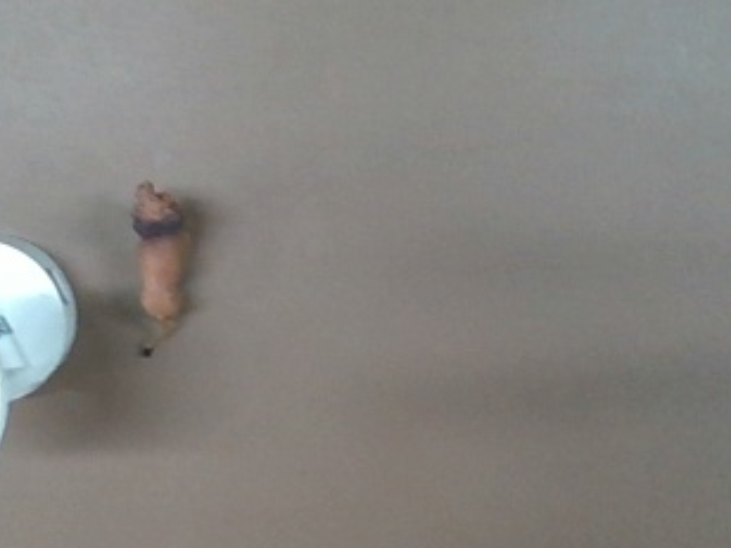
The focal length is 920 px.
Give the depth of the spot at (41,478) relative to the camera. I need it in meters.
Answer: Approximately 0.669 meters
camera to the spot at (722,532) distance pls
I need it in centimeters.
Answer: Approximately 72.9 centimeters
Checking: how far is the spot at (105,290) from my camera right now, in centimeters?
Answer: Approximately 65.4 centimeters
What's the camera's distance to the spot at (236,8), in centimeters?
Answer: Approximately 63.6 centimeters
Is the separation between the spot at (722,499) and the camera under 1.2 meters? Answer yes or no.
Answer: Yes
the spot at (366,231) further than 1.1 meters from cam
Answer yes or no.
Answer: No
